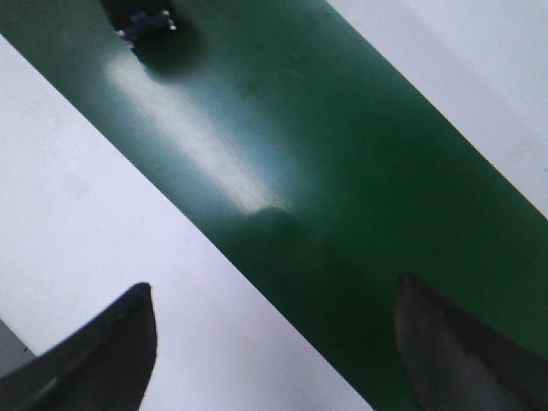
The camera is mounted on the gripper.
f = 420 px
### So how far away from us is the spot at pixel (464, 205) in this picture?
The range from the camera to the spot at pixel (464, 205) is 248 mm.

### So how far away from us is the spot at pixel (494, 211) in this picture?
The range from the camera to the spot at pixel (494, 211) is 249 mm.

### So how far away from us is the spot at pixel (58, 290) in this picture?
The range from the camera to the spot at pixel (58, 290) is 310 mm.

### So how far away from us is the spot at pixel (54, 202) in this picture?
The range from the camera to the spot at pixel (54, 202) is 317 mm.

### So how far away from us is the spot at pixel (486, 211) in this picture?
The range from the camera to the spot at pixel (486, 211) is 248 mm.

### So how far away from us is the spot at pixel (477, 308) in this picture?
The range from the camera to the spot at pixel (477, 308) is 246 mm.

